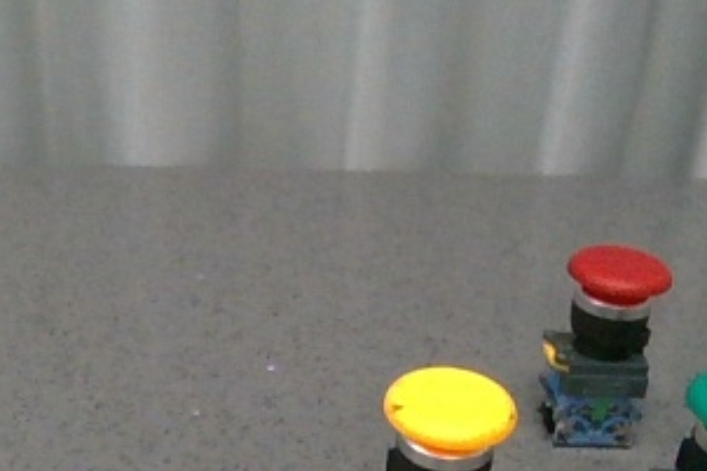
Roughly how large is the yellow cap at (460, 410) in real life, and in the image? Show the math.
Physical span ≈ 3.8 cm
Edge pixels: (385, 410), (516, 410)
Span in pixels = 516 − 385 = 131 px
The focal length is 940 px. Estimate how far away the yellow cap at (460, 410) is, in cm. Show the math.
Depth = focal length × physical span ÷ span in pixels = 940 × 3.8 ÷ 131 = 27.3 cm
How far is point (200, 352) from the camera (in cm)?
44.6
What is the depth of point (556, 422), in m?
0.38
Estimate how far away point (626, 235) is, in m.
0.58
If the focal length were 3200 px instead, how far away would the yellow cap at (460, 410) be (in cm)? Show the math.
Depth = focal length × physical span ÷ span in pixels = 3200 × 3.8 ÷ 131 = 92.8 cm
